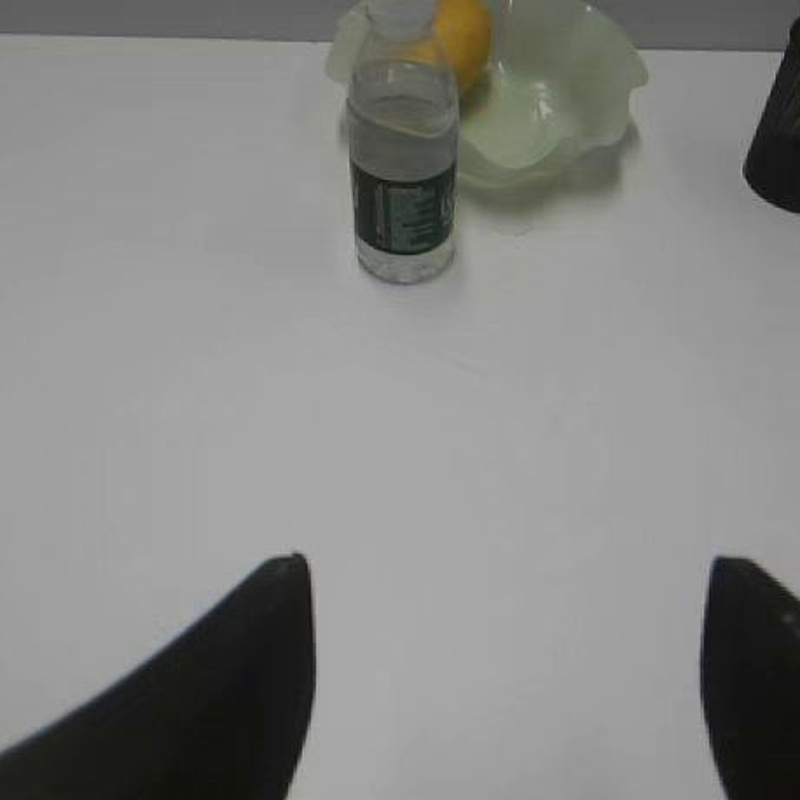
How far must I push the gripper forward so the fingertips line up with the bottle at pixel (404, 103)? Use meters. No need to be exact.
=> Roughly 0.35m
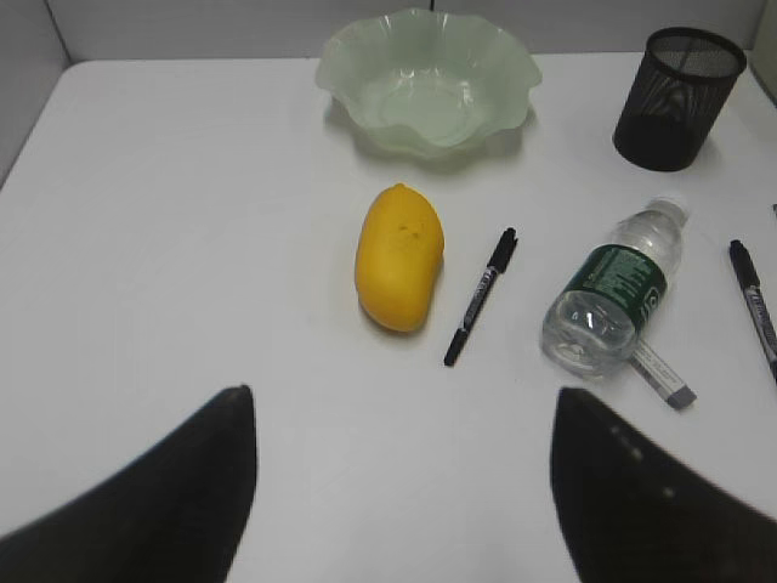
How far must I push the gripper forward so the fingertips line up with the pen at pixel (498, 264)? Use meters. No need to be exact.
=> Roughly 0.35m
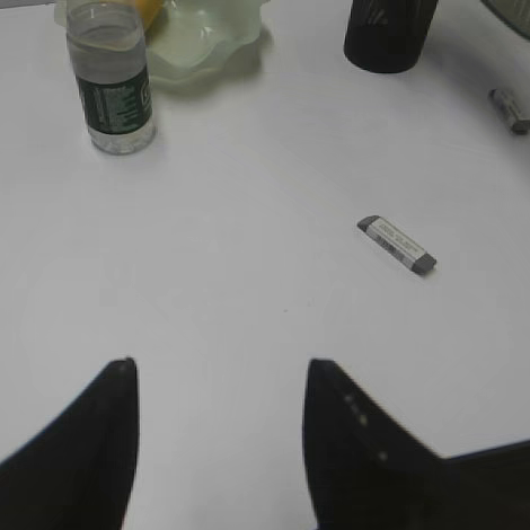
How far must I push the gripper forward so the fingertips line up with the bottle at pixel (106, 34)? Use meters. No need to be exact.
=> Roughly 0.34m
